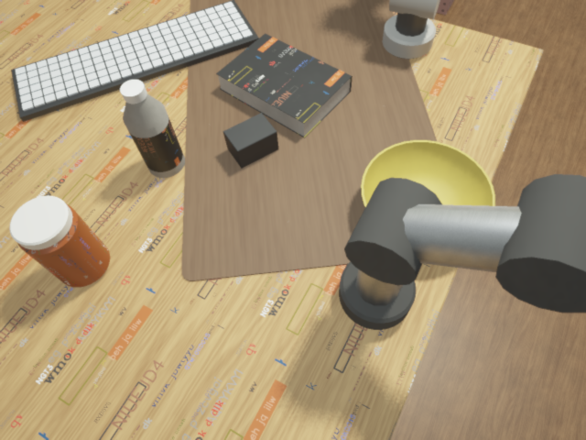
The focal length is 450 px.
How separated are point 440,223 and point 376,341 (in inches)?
8.94

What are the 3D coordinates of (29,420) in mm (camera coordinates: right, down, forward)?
(-305, 232, 521)

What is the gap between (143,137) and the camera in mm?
610

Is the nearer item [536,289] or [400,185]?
[536,289]

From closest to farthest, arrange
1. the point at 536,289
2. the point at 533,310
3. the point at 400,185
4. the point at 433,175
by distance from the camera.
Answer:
1. the point at 536,289
2. the point at 400,185
3. the point at 433,175
4. the point at 533,310

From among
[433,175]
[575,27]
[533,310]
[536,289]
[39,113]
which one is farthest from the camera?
[575,27]

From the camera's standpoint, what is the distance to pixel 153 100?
599 mm

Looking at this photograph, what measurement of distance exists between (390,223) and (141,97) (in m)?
0.367

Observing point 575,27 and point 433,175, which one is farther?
point 575,27

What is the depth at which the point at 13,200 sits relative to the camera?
68.3 cm

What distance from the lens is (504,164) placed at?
160.8 centimetres

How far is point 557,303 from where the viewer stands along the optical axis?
332mm

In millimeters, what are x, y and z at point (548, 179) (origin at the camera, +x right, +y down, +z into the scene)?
(192, -31, 339)

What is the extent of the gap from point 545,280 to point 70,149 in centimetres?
69.5

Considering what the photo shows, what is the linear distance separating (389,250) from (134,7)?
2.655ft

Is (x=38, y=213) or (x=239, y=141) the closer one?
(x=38, y=213)

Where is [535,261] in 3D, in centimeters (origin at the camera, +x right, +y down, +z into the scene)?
(16.4, 2.8, 30.5)

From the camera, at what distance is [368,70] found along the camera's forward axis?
0.788 metres

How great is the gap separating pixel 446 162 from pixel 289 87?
0.897 feet

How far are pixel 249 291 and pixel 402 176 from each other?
0.906ft

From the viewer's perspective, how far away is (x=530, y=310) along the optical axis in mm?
1334

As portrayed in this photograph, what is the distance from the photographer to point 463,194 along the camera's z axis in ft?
2.071

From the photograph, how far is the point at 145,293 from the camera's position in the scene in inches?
23.42
